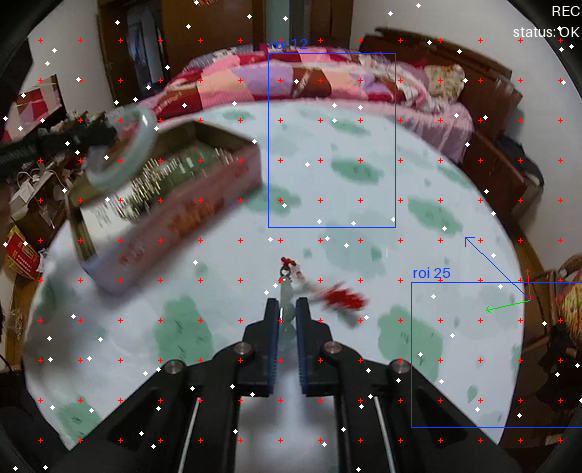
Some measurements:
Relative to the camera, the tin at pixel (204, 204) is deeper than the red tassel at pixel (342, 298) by 0.034 meters.
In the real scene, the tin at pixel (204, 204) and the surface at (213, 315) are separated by 0.096 meters, point to point.
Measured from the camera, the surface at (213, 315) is 0.149 meters away.
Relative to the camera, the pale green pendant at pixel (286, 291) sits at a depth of 0.137 meters.
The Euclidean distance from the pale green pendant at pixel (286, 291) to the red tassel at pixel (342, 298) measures 0.043 meters.
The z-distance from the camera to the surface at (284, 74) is 0.730 meters.
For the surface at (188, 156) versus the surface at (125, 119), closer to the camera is the surface at (125, 119).
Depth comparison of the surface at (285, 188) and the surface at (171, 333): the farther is the surface at (285, 188).
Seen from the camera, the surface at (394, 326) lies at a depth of 0.140 meters.
